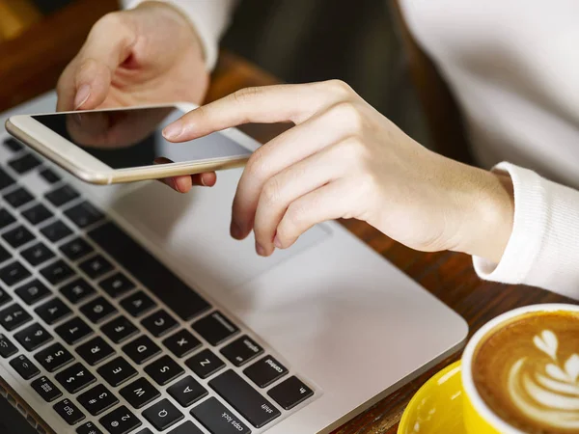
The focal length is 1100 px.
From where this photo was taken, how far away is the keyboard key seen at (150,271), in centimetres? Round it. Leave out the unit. 64
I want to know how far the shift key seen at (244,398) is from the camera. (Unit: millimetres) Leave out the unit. 563
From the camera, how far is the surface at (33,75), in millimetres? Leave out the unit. 790
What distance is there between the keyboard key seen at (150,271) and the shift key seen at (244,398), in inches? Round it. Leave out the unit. 4
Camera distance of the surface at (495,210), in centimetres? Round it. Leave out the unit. 60
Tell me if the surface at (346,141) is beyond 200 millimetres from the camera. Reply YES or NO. YES
